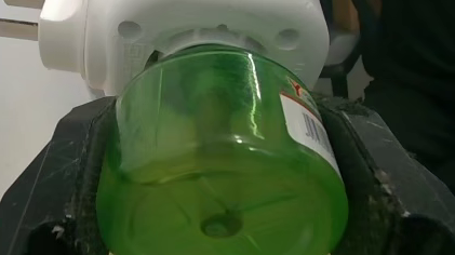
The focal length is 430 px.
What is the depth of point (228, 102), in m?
0.07
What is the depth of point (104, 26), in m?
0.12
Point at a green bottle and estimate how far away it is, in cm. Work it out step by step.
Position in the image: (222, 196)
Endpoints: (104, 167), (336, 167)
Size in pixels = 336 - 104 = 232 px
Actual size ≈ 3.9 cm
Distance = focal length · actual size / size in pixels = 430 · 3.9 / 232 = 7.2 cm
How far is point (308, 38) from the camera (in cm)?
9.9
